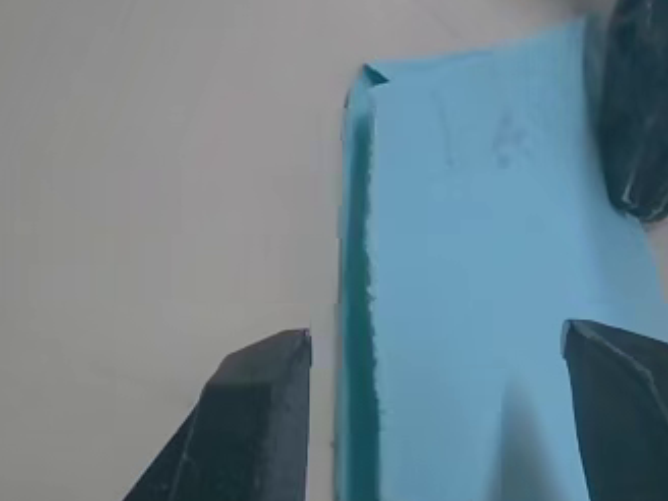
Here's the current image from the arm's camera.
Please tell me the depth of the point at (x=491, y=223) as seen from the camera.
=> roughly 5.6 inches
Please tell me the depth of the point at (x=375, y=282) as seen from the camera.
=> roughly 4.8 inches
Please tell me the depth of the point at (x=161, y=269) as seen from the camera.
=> roughly 4.4 inches
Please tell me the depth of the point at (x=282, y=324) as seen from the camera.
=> roughly 4.5 inches
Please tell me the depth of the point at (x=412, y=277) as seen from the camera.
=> roughly 4.9 inches
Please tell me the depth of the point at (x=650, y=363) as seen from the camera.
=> roughly 3.1 inches
